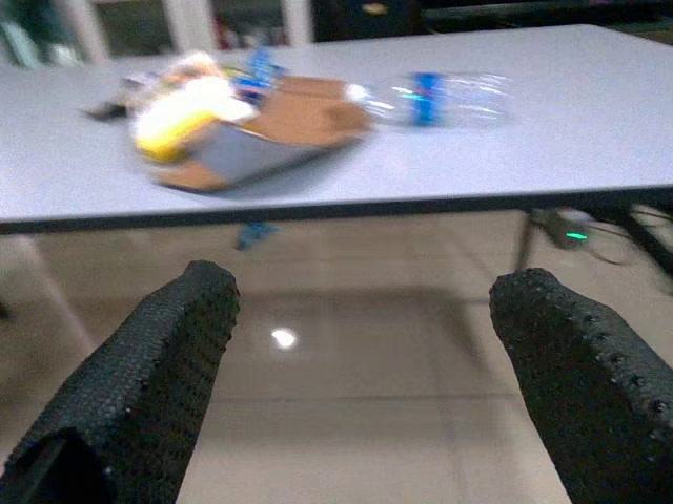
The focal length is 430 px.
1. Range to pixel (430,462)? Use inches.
32.2
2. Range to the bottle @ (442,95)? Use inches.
16.3
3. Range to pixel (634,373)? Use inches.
2.4
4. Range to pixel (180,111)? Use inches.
16.5
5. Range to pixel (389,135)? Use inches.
16.5
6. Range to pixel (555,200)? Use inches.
12.3
